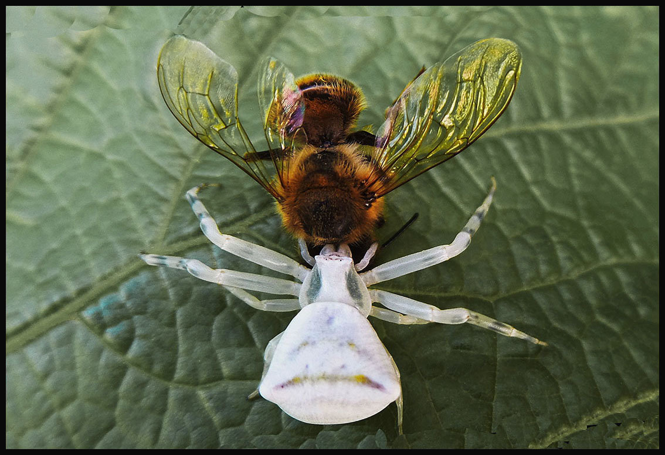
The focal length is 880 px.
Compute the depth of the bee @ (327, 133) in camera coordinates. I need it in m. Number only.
0.045
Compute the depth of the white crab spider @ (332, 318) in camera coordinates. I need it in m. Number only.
0.042
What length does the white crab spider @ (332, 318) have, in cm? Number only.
2.0
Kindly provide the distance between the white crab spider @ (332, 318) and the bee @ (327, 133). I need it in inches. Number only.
0.4
